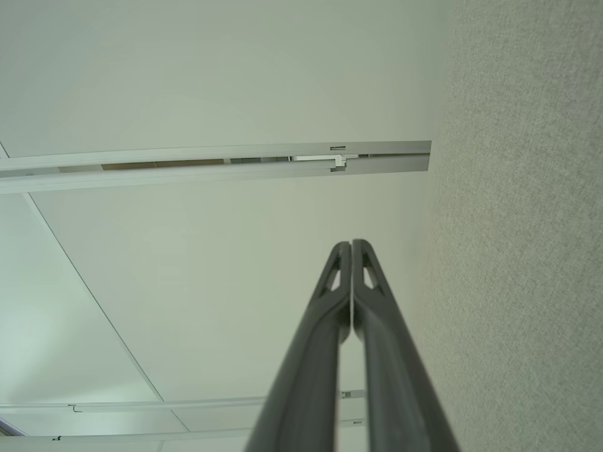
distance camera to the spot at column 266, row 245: 871 mm
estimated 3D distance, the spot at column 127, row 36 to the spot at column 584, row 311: 797 mm
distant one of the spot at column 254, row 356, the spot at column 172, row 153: the spot at column 254, row 356
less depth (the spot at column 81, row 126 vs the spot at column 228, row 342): the spot at column 81, row 126
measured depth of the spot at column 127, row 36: 627 mm
